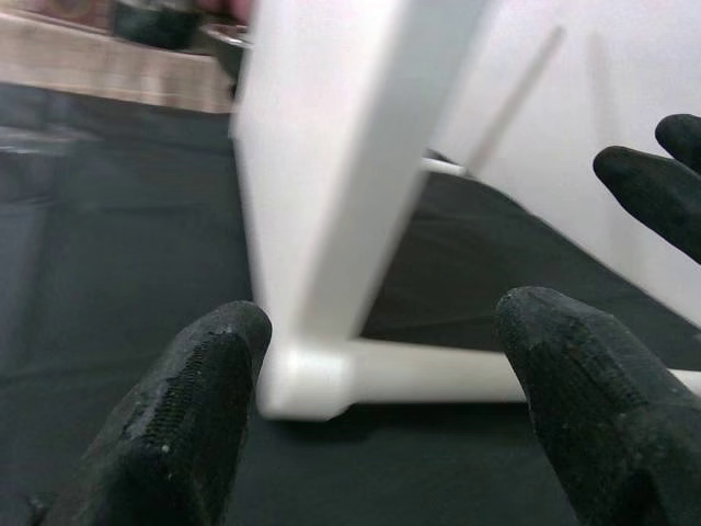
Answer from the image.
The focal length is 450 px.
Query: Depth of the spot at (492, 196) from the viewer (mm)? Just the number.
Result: 867
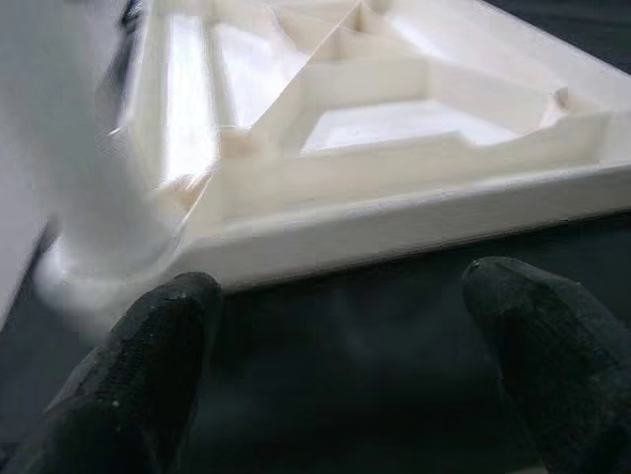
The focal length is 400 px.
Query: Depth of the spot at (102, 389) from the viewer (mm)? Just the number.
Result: 60
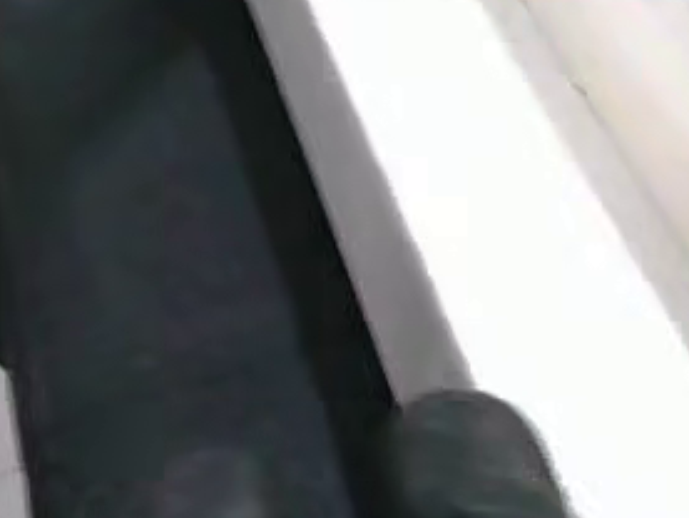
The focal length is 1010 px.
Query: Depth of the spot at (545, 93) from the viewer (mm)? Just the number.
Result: 209
